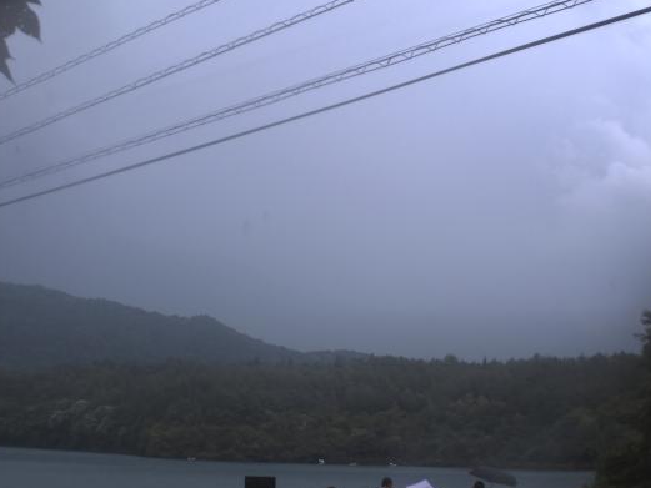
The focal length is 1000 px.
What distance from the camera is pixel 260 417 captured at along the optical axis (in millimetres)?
43860

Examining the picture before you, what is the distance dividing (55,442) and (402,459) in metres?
15.7

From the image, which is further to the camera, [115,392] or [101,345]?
[101,345]

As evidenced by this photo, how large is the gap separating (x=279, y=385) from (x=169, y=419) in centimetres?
538

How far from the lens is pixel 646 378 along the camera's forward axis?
30225 mm

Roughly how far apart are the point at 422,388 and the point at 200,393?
12.5 m

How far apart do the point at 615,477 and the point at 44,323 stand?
5530 cm

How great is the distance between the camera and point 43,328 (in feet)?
241

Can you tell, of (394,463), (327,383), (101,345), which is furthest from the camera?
(101,345)

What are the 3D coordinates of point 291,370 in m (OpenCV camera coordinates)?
(-1.73, 6.45, 51.37)

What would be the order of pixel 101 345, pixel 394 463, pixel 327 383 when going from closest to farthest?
pixel 394 463 < pixel 327 383 < pixel 101 345

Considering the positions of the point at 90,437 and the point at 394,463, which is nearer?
the point at 394,463

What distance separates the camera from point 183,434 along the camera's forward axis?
150 feet

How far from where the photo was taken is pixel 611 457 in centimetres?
2926

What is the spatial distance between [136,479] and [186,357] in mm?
28678

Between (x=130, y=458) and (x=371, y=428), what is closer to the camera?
(x=371, y=428)

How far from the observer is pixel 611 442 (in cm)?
3189

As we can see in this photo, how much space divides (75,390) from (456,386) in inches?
732

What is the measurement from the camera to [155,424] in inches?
1804

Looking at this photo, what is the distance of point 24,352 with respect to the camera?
2481 inches

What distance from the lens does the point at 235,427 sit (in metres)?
43.2

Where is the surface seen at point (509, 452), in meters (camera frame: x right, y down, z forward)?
(5.95, 6.77, 32.74)

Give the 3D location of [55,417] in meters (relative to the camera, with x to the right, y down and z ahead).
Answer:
(-10.78, 6.94, 39.98)
